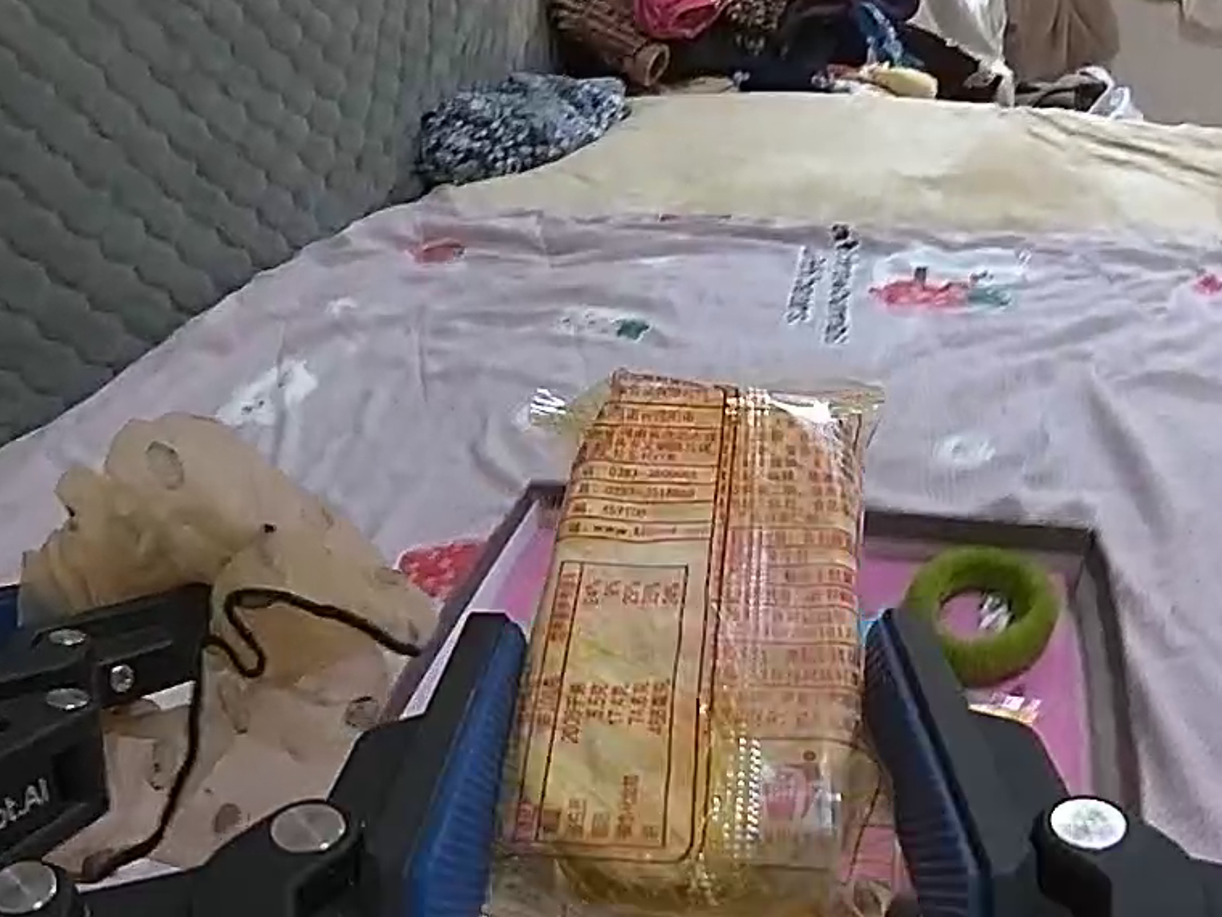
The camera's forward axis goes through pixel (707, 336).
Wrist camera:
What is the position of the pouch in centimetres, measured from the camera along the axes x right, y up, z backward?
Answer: (-9.7, -2.8, -17.1)
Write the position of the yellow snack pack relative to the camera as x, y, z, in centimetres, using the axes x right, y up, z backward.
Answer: (-0.1, -2.8, -11.0)
